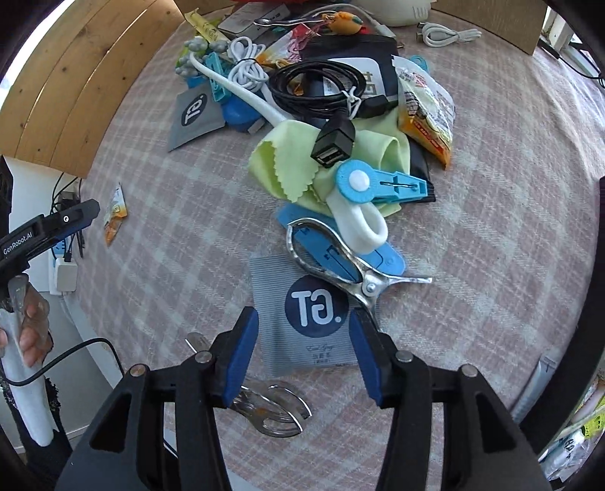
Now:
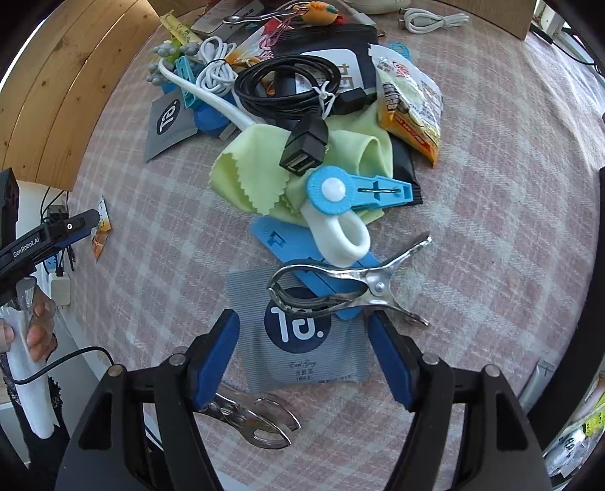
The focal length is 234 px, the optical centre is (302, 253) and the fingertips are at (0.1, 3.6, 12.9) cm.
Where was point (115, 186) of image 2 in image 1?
[134, 174]
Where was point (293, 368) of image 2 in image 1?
[310, 352]
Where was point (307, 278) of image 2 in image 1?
[329, 264]
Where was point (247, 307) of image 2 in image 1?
[267, 292]
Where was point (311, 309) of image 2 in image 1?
[330, 294]
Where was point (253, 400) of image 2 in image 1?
[265, 387]
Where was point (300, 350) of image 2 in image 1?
[318, 334]
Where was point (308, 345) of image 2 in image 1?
[326, 329]
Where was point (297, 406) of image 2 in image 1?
[308, 395]
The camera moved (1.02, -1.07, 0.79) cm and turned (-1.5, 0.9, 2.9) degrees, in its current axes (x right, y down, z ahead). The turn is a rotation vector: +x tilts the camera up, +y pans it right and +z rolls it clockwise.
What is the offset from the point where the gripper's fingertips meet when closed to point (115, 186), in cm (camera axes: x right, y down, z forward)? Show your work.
Same point in image 1: (134, 174)
Lens distortion: too large to triangulate
Estimated depth ≈ 19.1 cm
Right of the camera ≈ -21.0 cm
Down from the camera ≈ -7.5 cm
Offset = (right, down, depth) − fingertips = (-21.0, -7.5, 19.1) − (0.1, 3.6, 12.9) = (-21.1, -11.1, 6.2) cm
Would closing now pinch that exact spot? no
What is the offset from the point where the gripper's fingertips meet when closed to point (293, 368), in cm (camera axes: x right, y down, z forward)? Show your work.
Same point in image 1: (310, 352)
Lens distortion: too large to triangulate
Estimated depth ≈ 12.1 cm
Right of the camera ≈ -0.5 cm
Down from the camera ≈ 6.6 cm
Offset = (right, down, depth) − fingertips = (-0.5, 6.6, 12.1) − (0.1, 3.6, 12.9) = (-0.6, 3.0, -0.8) cm
Would closing now pinch that exact spot? no
